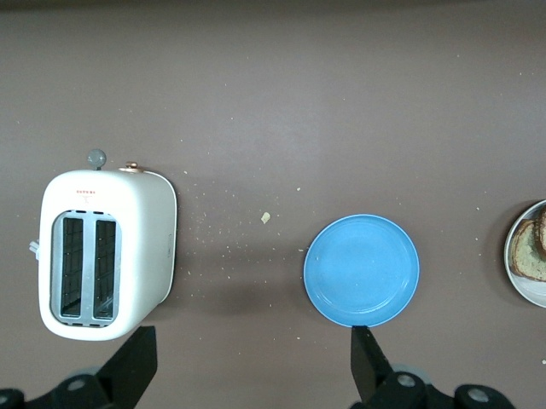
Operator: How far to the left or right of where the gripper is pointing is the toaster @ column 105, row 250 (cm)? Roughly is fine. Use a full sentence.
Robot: In the left-right direction, the toaster @ column 105, row 250 is displaced from the claw by 21 cm left.
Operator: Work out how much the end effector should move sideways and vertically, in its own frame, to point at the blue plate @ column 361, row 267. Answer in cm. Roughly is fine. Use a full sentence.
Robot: The sideways and vertical offset from the gripper's axis to the blue plate @ column 361, row 267 is 16 cm right and 8 cm down.
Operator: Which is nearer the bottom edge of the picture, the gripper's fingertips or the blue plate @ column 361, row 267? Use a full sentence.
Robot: The gripper's fingertips are closer to the bottom edge than the blue plate @ column 361, row 267.
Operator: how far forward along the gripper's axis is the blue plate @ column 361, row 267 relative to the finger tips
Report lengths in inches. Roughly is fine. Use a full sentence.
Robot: Depth-wise, along the approach, the blue plate @ column 361, row 267 lies in front of the fingers by 16 in.
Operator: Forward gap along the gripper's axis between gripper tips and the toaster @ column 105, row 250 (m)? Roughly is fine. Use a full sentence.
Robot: The fingertips would draw level with the toaster @ column 105, row 250 after a forward move of 0.26 m.
